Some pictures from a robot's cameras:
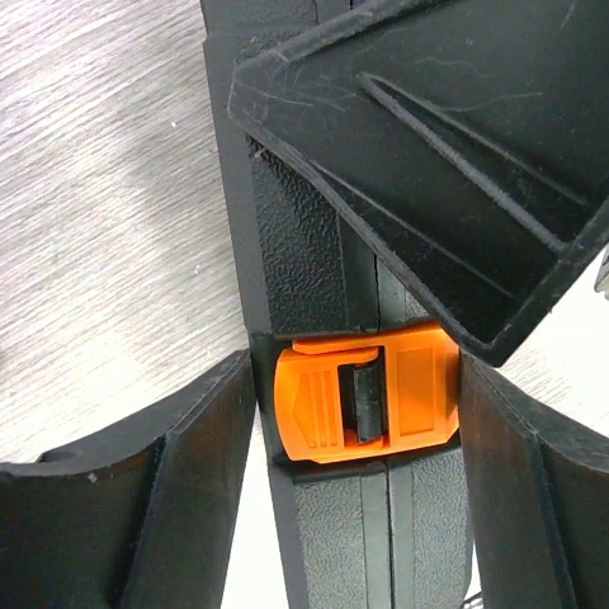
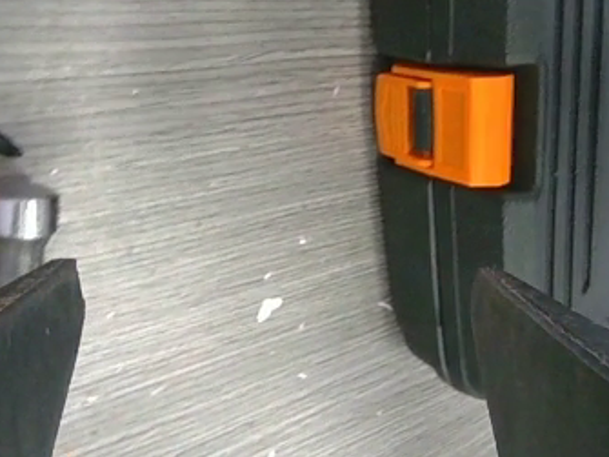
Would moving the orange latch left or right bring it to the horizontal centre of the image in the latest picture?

left

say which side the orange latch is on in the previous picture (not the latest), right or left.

right

